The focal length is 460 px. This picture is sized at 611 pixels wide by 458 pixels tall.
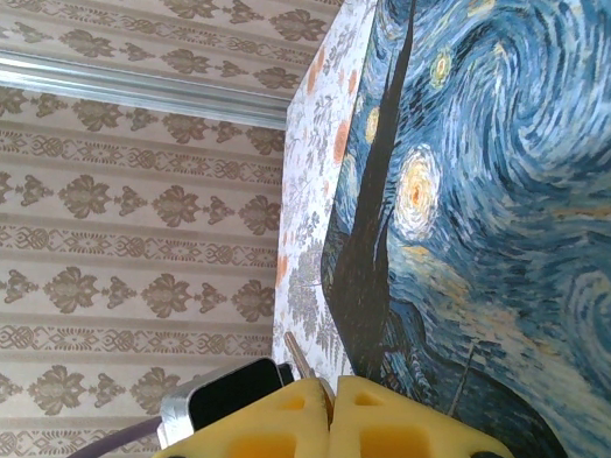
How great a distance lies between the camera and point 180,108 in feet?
2.473

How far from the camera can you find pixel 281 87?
74.2cm

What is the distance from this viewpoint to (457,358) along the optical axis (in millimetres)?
84

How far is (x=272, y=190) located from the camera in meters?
0.780

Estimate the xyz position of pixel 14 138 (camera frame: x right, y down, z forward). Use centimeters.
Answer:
(-43.6, -13.6, 69.4)

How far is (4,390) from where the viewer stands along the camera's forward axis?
63.8 centimetres

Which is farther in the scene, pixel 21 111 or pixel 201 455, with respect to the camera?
pixel 21 111

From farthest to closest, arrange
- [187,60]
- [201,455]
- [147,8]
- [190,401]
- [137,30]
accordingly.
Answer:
[187,60], [137,30], [147,8], [190,401], [201,455]

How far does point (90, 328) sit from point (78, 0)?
44.2cm

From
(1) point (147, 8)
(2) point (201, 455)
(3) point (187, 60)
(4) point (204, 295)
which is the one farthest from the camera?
(4) point (204, 295)

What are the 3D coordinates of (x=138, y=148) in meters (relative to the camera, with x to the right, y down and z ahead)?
(-0.267, -0.129, 0.736)

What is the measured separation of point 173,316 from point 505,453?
2.278ft

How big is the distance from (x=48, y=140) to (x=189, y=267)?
28.8 cm

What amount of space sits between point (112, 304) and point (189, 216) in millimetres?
176

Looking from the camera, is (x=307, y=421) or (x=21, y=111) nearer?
(x=307, y=421)

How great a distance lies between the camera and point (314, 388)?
0.279ft

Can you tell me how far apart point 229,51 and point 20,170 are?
35.9cm

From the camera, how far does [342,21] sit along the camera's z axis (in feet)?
1.501

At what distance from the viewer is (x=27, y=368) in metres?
0.650

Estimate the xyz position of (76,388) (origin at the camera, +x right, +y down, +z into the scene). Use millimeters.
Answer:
(-328, 229, 660)

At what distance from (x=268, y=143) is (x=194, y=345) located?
35.5cm

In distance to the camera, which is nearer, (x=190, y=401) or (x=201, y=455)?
(x=201, y=455)

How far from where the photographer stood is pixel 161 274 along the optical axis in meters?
0.715
